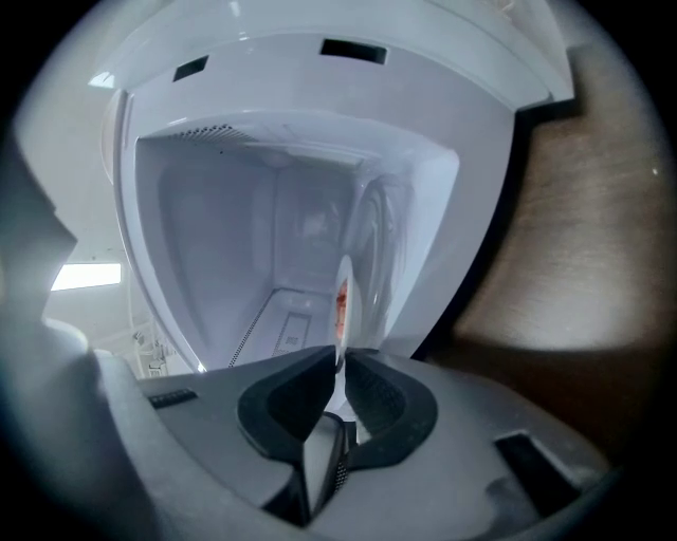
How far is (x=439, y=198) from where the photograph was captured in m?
0.060

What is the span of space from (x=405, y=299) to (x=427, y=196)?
0.053 meters

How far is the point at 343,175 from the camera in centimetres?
26.8

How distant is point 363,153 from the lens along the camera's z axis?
0.094m

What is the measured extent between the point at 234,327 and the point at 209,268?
0.107 meters

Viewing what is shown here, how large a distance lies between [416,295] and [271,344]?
27.3cm

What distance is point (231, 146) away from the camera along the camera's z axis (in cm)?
9.7

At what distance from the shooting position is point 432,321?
0.277ft

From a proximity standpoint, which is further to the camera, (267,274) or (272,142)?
(267,274)

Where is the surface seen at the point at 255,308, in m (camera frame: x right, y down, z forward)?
(-0.161, 0.077, 0.277)

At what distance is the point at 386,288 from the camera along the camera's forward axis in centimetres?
10.2

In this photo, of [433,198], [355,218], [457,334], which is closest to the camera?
[433,198]

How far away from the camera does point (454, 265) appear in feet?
0.223

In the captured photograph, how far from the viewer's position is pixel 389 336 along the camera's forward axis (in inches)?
3.63

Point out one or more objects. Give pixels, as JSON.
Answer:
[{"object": "plate", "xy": [344, 300]}]

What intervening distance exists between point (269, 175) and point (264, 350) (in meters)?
0.296

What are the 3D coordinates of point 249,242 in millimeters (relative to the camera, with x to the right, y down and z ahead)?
(-153, -41, 245)

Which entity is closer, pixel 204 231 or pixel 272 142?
pixel 272 142
